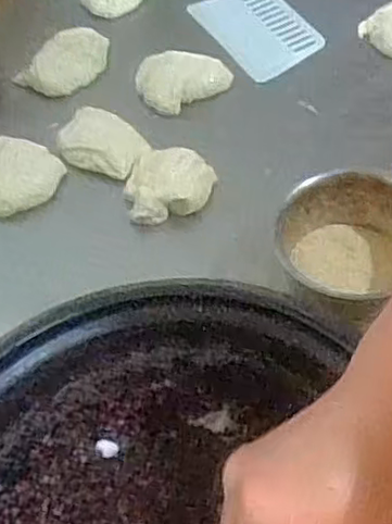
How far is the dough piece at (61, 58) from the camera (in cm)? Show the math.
Edge pixels: (96, 31), (40, 94)
Real size ≈ 8.6 cm
Size in the image = √((96 - 40)² + (94 - 31)²) = 84 px
Focal length ≈ 720 px
Distance = focal length · real size / size in the image = 720 · 8.6 / 84 = 73.7 cm
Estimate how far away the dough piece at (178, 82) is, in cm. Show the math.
Edge pixels: (134, 81), (233, 81)
Real size ≈ 9.9 cm
Size in the image = 233 - 134 = 99 px
Distance = focal length · real size / size in the image = 720 · 9.9 / 99 = 72.0 cm
